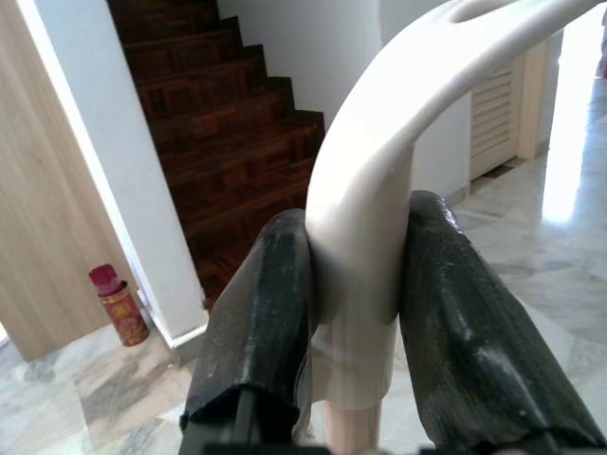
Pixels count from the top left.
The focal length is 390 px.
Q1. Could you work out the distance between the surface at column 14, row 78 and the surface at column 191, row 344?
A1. Roughly 93.3 cm

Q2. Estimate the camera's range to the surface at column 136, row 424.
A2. Roughly 101.7 cm

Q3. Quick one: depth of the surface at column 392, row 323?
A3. Roughly 8.8 cm

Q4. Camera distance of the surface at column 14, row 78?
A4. Roughly 110.4 cm

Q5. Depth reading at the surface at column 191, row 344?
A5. Roughly 117.6 cm

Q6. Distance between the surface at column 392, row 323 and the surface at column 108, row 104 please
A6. Roughly 100.3 cm

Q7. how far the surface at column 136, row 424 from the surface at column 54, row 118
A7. Roughly 93.5 cm

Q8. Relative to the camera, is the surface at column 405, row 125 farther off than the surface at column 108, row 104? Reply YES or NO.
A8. NO

